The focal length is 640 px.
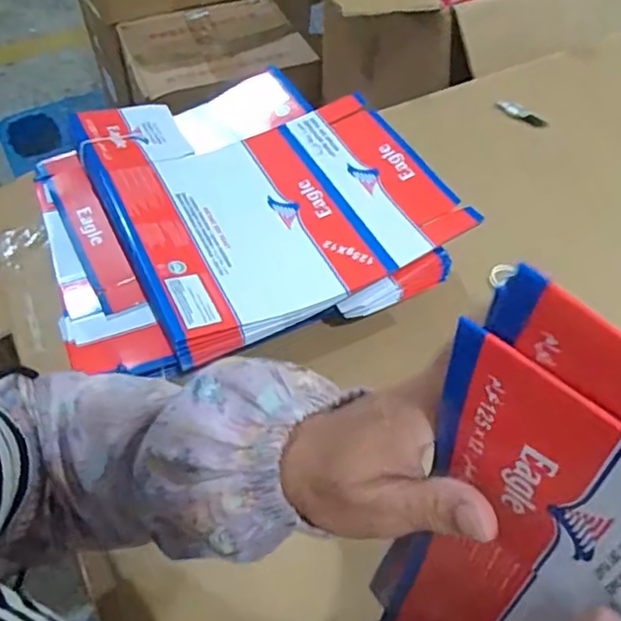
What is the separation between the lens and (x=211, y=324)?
0.510 m

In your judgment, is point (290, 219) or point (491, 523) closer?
point (491, 523)

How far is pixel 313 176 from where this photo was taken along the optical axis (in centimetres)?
64.1

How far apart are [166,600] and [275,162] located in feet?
1.360

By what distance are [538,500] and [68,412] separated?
0.259m

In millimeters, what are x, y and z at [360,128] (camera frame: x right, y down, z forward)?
(52, -191, 674)

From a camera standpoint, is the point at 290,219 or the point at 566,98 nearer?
the point at 290,219

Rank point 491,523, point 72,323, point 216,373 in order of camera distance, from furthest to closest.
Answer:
point 72,323, point 216,373, point 491,523

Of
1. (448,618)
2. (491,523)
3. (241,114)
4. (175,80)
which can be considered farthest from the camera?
(175,80)

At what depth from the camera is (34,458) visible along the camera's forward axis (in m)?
0.355

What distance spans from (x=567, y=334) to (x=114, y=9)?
1.580 meters

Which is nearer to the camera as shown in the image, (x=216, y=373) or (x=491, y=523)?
(x=491, y=523)

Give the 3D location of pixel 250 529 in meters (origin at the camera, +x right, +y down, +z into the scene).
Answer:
(-0.029, 0.105, 0.309)

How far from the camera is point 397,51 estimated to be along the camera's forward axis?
3.467 feet

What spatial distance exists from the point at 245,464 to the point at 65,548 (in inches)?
6.22

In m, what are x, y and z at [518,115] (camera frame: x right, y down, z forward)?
(0.274, -0.257, 0.844)

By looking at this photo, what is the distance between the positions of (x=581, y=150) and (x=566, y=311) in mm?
783

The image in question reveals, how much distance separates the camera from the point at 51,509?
1.195 ft

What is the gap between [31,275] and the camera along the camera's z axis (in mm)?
667

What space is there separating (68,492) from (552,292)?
294 mm

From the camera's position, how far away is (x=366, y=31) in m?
1.149

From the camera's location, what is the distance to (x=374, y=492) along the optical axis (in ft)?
0.837

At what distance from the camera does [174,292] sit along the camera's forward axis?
0.528 m
